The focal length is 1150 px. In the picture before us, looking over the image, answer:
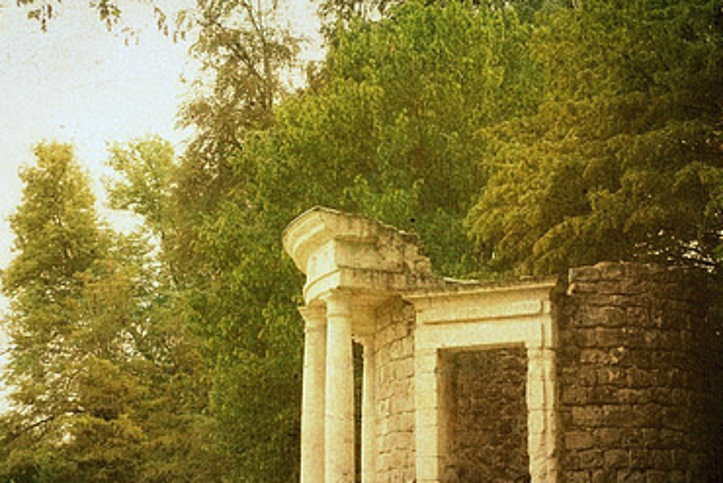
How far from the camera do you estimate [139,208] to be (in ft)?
106

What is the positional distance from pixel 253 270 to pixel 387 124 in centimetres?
368

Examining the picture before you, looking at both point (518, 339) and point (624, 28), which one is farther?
point (624, 28)

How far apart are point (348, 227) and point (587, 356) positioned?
338 centimetres

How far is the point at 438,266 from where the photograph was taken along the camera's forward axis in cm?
1957

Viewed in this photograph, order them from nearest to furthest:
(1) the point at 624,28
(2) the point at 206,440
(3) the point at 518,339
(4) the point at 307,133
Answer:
(3) the point at 518,339 < (1) the point at 624,28 < (4) the point at 307,133 < (2) the point at 206,440

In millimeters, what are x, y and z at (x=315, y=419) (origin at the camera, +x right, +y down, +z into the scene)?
(-620, 2400, 15379)

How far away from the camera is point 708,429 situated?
1427 cm

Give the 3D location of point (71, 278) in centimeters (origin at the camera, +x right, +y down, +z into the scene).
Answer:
(-778, 99, 3033)

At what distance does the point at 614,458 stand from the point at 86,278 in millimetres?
18233

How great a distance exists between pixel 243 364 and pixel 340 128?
15.6 ft

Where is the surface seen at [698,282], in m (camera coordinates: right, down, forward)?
(4.22, 0.52, 14.61)

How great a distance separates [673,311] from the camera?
1407 cm

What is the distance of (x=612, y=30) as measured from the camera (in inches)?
666

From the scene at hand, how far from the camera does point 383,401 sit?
1563 cm

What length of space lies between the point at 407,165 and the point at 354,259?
21.5ft

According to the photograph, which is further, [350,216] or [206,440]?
[206,440]

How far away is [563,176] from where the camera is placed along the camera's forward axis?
16952mm

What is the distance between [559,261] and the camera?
1702 centimetres

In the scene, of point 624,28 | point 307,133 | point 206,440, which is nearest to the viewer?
point 624,28

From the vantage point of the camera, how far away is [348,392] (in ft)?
49.2

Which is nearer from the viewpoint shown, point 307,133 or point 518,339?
point 518,339

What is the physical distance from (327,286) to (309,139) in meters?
6.85
